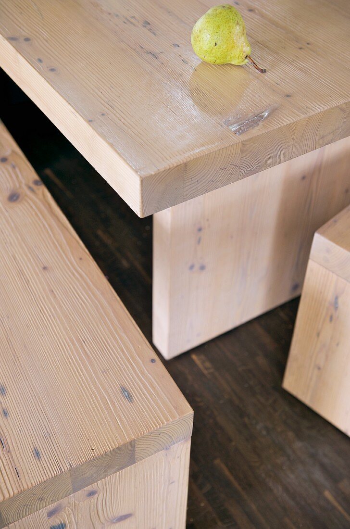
| the pear at <222, 37> z-depth (centimeters) | 115.4 |
| the pear at <222, 37> measured width (centimeters) | 7.8 |
| the pear at <222, 37> maximum length (centimeters) | 11.0 |
